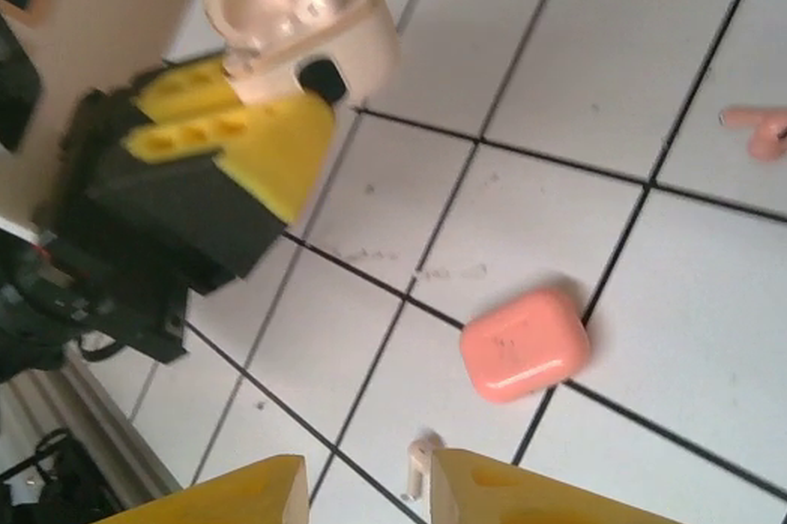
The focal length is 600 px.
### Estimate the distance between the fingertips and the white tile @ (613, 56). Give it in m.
Around 0.286 meters, I'd say.

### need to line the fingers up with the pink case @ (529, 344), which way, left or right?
The pink case @ (529, 344)? right.

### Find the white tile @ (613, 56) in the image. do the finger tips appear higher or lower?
In the image, the finger tips appear lower than the white tile @ (613, 56).

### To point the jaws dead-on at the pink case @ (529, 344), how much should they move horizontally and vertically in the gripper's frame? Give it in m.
It's 0.078 meters right and 0.082 meters down.

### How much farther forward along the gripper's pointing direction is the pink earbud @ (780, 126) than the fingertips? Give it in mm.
The pink earbud @ (780, 126): 170 millimeters.

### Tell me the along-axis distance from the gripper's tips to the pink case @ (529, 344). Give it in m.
I'd say 0.160 meters.

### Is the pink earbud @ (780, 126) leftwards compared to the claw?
no

